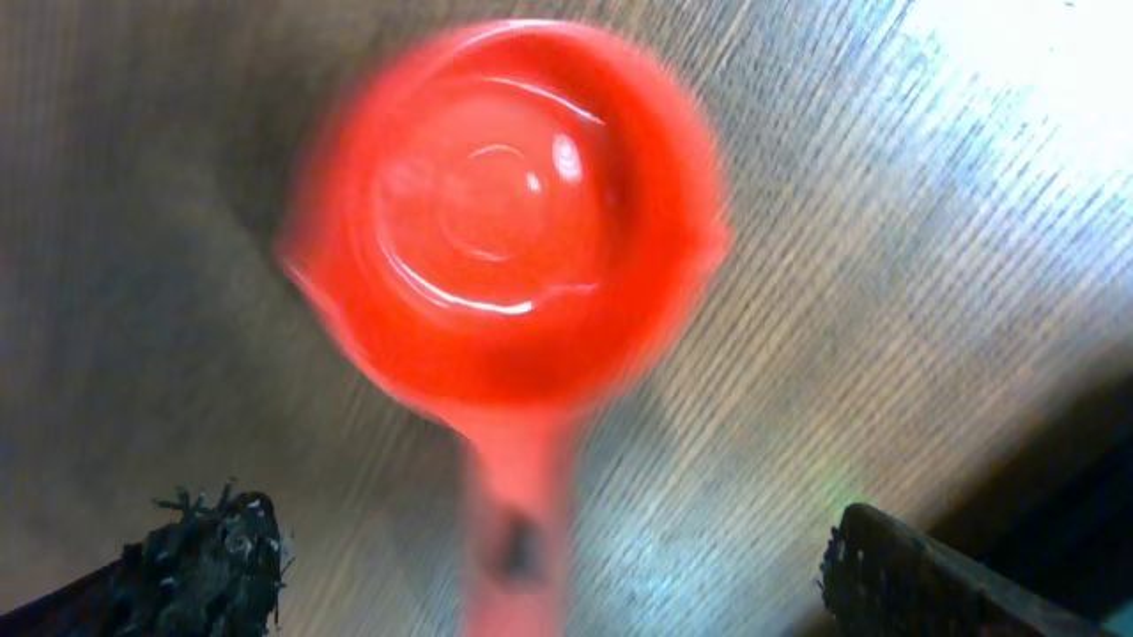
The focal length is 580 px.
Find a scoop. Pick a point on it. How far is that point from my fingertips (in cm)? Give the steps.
Where the fingertips would meet: at (560, 528), depth: about 9.5 cm
Scoop: at (505, 239), depth: about 11.2 cm
Ahead = object depth - fingertip depth = 11.2 - 9.5 = 1.7 cm
Right of the fingertips: about -1.1 cm
Down from the fingertips: about -5.0 cm
Distance = sqrt(ahead^2 + right^2 + down^2) = sqrt(1.7^2 + (-1.1)^2 + (-5.0)^2) = 5.4 cm
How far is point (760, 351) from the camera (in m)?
0.123
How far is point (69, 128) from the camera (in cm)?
10.9
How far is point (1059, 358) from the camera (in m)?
0.120
